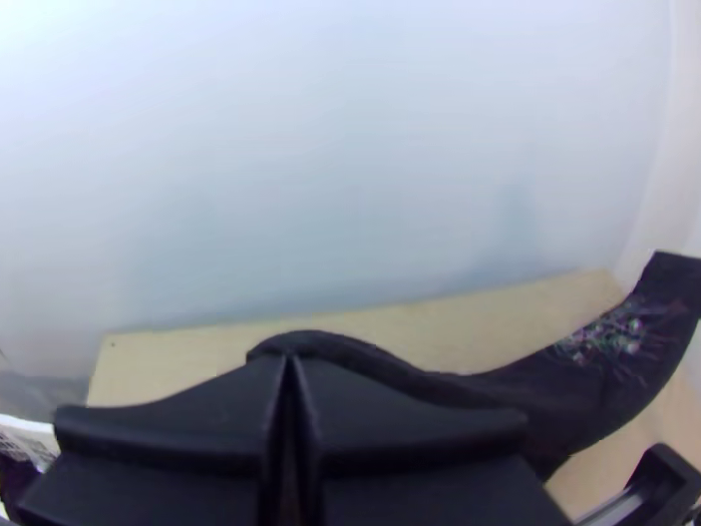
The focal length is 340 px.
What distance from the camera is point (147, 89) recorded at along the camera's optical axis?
0.34m

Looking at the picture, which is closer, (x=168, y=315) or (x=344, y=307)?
(x=168, y=315)

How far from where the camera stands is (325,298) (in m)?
0.64

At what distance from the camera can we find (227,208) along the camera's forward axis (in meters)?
0.48

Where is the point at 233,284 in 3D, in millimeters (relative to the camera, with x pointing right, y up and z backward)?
(-198, -37, -562)

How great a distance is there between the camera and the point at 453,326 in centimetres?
60.0

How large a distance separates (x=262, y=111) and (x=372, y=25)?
192mm

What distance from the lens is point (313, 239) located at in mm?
556

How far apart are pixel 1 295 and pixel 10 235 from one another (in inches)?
6.86

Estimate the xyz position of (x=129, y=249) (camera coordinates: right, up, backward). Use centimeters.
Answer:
(-34.7, 2.4, -46.3)

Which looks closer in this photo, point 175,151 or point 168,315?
point 175,151

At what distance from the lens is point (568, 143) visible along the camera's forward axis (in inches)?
23.13

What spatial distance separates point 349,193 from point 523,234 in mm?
426

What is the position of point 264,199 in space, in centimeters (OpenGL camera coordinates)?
(-12.4, 9.5, -48.9)

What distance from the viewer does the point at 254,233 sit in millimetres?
518

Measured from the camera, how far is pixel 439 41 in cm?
41.3

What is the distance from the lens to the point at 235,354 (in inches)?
20.67

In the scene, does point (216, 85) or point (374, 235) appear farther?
point (374, 235)

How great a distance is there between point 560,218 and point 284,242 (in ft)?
2.10

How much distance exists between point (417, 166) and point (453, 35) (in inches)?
8.66

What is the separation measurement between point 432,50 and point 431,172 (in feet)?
0.65
